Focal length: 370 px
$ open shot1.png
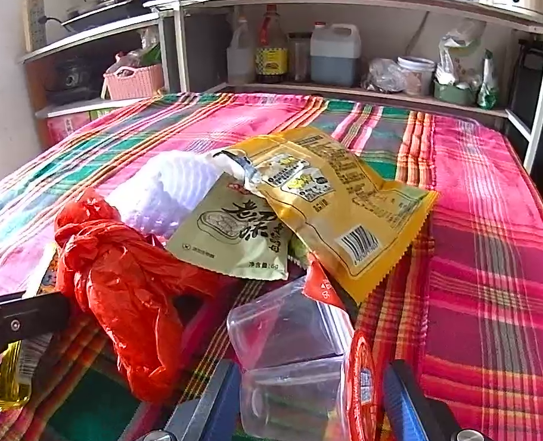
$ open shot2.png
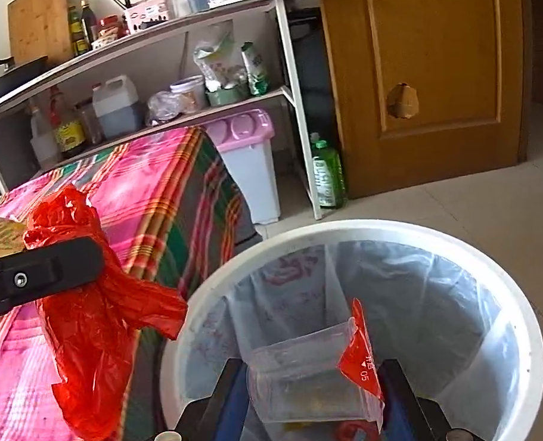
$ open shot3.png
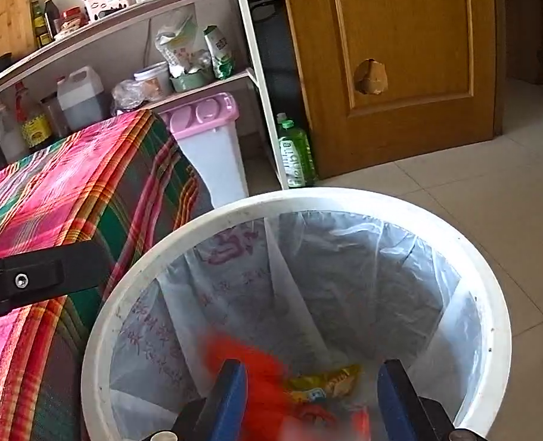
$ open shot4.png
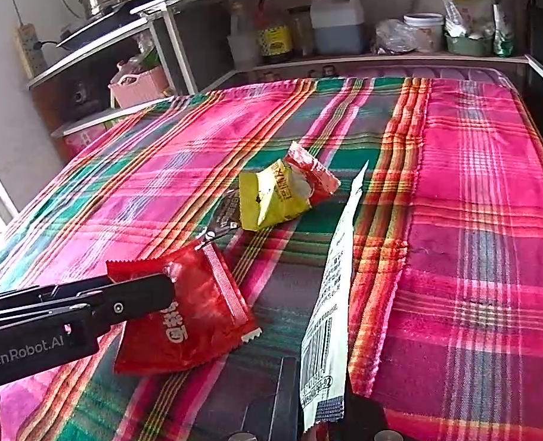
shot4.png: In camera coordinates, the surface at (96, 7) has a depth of 101.8 cm.
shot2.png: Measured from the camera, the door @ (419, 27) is 99.4 cm away.
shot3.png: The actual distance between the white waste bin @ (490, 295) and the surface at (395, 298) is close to 11.1 cm.
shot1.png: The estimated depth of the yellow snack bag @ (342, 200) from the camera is 17.7 cm.
